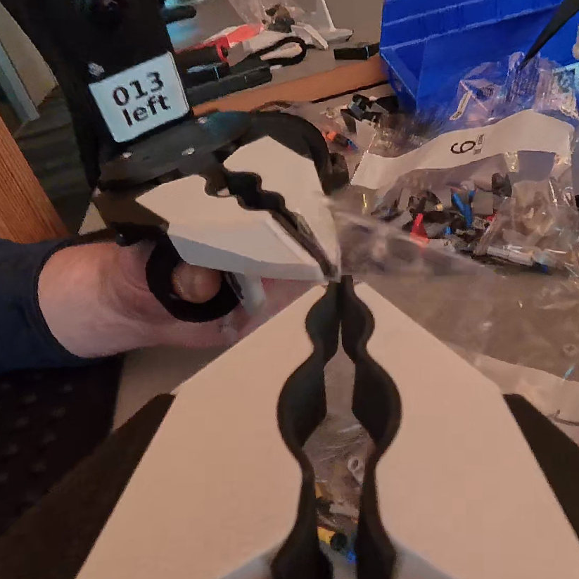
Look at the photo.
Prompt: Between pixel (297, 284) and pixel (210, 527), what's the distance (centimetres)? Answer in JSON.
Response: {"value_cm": 18.5}

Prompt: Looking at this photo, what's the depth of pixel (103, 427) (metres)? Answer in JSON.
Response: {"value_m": 0.357}

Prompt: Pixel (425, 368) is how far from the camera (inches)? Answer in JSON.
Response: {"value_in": 3.9}

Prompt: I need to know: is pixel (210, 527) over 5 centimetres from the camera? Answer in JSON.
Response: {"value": true}

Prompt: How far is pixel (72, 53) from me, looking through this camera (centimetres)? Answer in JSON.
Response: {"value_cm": 25.1}

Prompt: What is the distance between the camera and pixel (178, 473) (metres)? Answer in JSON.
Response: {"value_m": 0.079}

